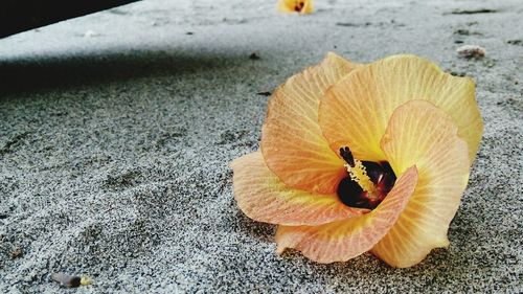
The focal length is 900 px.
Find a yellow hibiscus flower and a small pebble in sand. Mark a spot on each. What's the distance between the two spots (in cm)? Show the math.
Yellow hibiscus flower: at (363, 160), depth ~ 32.6 cm
Small pebble in sand: at (70, 279), depth ~ 30.7 cm
Difference in the image plane ~ 11.0 cm
Depth difference = 32.6 - 30.7 = 1.9 cm
Straight-line distance = sqrt(difference in the image plane**2 + depth difference**2) = sqrt(11.0**2 + 1.9**2) = 11.2 cm
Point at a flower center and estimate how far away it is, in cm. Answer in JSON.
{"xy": [364, 181], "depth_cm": 31.3}
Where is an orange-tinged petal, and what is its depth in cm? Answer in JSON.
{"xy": [433, 182], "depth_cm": 29.6}
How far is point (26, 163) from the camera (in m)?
0.411
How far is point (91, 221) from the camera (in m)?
0.342
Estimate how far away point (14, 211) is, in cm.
35.5
